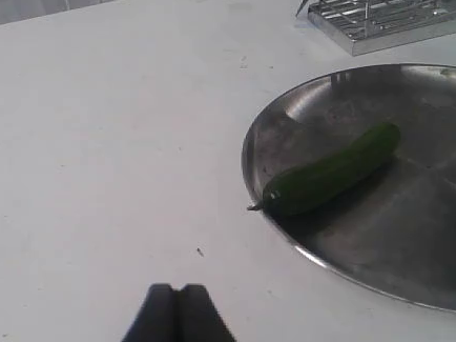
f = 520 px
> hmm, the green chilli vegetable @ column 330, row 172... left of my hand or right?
Looks like right.
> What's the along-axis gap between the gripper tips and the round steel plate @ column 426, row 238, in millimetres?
Approximately 176 mm.
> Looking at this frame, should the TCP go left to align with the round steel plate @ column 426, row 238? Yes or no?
No.
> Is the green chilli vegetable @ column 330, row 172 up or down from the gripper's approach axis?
Shift down.
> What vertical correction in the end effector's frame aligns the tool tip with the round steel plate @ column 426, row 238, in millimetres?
It's 66 mm down.
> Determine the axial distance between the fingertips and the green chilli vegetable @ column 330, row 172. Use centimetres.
The green chilli vegetable @ column 330, row 172 is 21.0 cm ahead.
